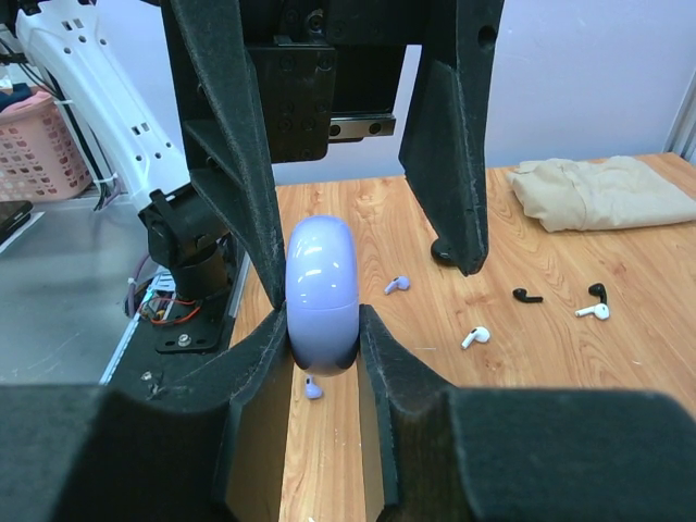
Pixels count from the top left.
the pale purple charging case @ (322, 263) physical width (mm)	19
distance from camera to the white earbud @ (480, 334) (mm)	436
approx. length of the pale purple charging case @ (322, 263) (mm)	46
